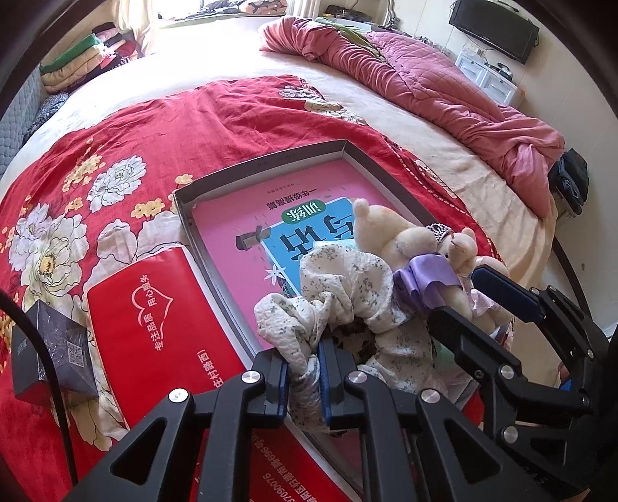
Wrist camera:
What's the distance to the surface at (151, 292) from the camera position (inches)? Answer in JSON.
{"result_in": 3.9}
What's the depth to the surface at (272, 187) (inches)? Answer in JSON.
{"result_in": 9.8}
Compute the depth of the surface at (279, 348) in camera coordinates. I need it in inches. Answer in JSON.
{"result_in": 3.6}
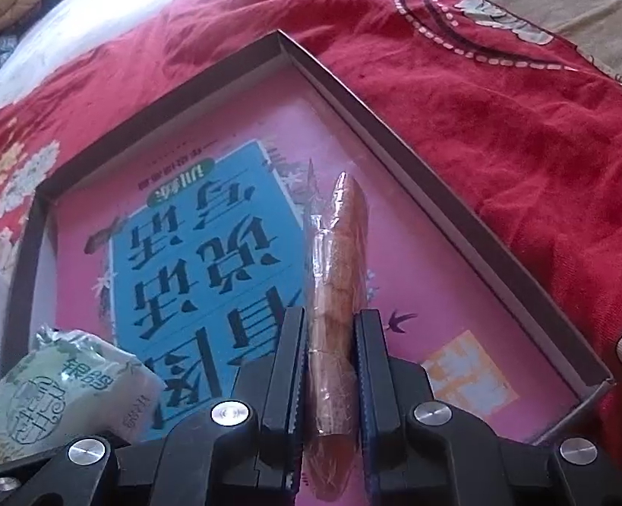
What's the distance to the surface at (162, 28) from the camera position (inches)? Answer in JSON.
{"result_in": 21.1}
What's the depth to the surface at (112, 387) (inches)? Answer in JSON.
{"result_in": 5.3}
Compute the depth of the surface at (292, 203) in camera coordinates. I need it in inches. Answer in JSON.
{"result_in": 9.2}
